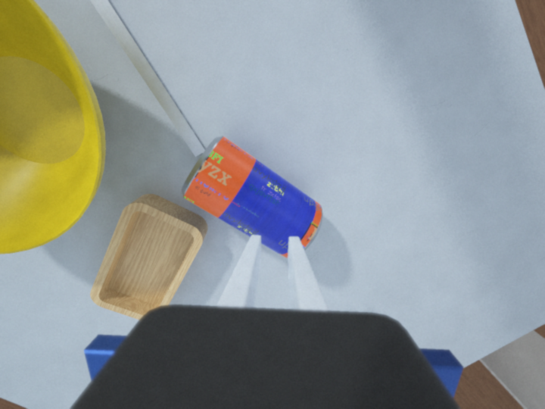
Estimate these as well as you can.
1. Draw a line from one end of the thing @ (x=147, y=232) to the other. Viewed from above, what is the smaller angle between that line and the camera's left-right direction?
59°
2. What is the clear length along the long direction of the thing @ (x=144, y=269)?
128 millimetres
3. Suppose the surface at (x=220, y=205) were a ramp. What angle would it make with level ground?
20°
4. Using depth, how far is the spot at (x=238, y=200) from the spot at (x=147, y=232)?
135 millimetres
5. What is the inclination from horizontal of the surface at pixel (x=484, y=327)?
0°
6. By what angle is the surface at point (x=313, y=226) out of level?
33°
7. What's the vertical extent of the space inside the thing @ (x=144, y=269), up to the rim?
19 millimetres
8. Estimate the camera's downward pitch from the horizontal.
69°
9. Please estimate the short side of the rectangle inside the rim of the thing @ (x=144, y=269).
65 millimetres
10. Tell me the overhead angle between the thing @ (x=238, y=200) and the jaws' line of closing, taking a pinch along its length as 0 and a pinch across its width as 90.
35°
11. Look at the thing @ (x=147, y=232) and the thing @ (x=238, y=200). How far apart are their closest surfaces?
28 millimetres
